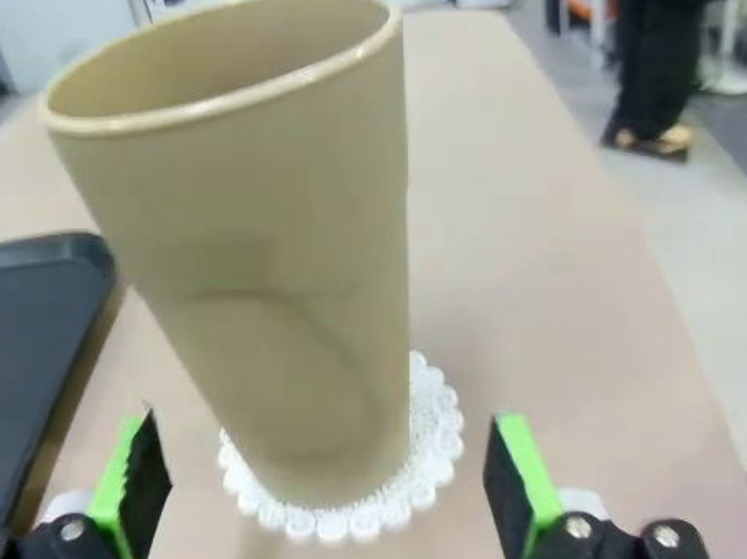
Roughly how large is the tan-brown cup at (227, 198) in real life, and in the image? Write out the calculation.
True size ≈ 13.2 cm
Edge pixels: (220, 9), (237, 446)
Size in the image = √((237 − 220)² + (446 − 9)²) = 437 px
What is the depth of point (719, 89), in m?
2.12
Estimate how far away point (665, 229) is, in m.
1.54
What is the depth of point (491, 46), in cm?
53.3
